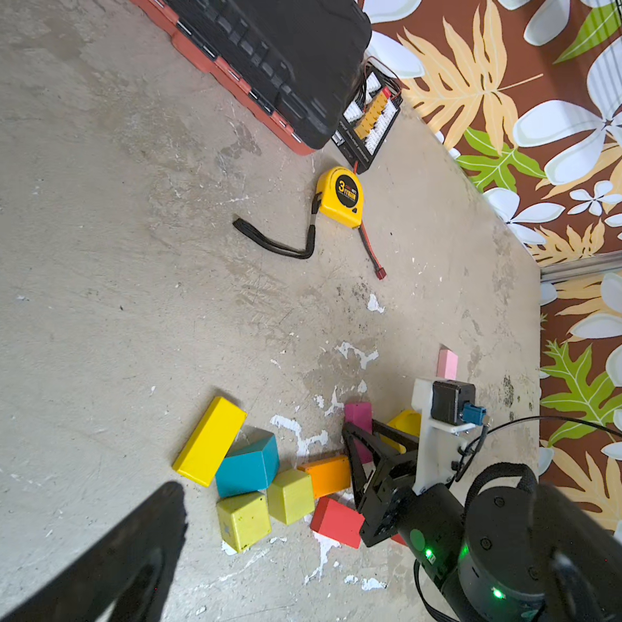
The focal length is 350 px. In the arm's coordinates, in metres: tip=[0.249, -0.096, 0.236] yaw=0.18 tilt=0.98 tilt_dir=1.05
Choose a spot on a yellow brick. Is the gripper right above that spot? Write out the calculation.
Yellow brick: pixel (198, 463)
Where the gripper would land: (135, 436)
Gap right in the image ~ 0.041 m
Gap up in the image ~ -0.020 m
Image right, in the arm's axes = (cos(yaw), sin(yaw)) = (cos(0.18), sin(0.18)) = (0.984, 0.179)
Image up, in the arm's axes = (-sin(yaw), cos(yaw)) = (-0.179, 0.984)
Move = gap right * image right + gap up * image up = 0.041 * (0.984, 0.179) + (-0.020) * (-0.179, 0.984) = (0.044, -0.012) m
Goal = tip + move = (0.249, -0.096) + (0.044, -0.012) = (0.293, -0.108) m
Distance to move = sqrt(0.044**2 + (-0.012)**2) = 0.046 m
Lined up (within 0.02 m)? 0.046 >= 0.02, so no
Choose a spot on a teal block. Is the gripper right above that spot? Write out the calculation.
Teal block: pixel (250, 465)
Where the gripper would land: (135, 436)
Gap right in the image ~ 0.080 m
Gap up in the image ~ -0.025 m
Image right, in the arm's axes = (cos(yaw), sin(yaw)) = (cos(0.18), sin(0.18)) = (0.984, 0.179)
Image up, in the arm's axes = (-sin(yaw), cos(yaw)) = (-0.179, 0.984)
Move = gap right * image right + gap up * image up = 0.080 * (0.984, 0.179) + (-0.025) * (-0.179, 0.984) = (0.083, -0.010) m
Goal = tip + move = (0.249, -0.096) + (0.083, -0.010) = (0.332, -0.106) m
Distance to move = sqrt(0.083**2 + (-0.010)**2) = 0.084 m
Lined up (within 0.02 m)? 0.084 >= 0.02, so no
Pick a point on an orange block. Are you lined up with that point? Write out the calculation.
Orange block: pixel (329, 471)
Where the gripper would land: (135, 436)
Gap right in the image ~ 0.170 m
Gap up in the image ~ -0.043 m
Image right, in the arm's axes = (cos(yaw), sin(yaw)) = (cos(0.18), sin(0.18)) = (0.984, 0.179)
Image up, in the arm's axes = (-sin(yaw), cos(yaw)) = (-0.179, 0.984)
Move = gap right * image right + gap up * image up = 0.170 * (0.984, 0.179) + (-0.043) * (-0.179, 0.984) = (0.175, -0.012) m
Goal = tip + move = (0.249, -0.096) + (0.175, -0.012) = (0.424, -0.108) m
Distance to move = sqrt(0.175**2 + (-0.012)**2) = 0.175 m
Lined up (within 0.02 m)? 0.175 >= 0.02, so no
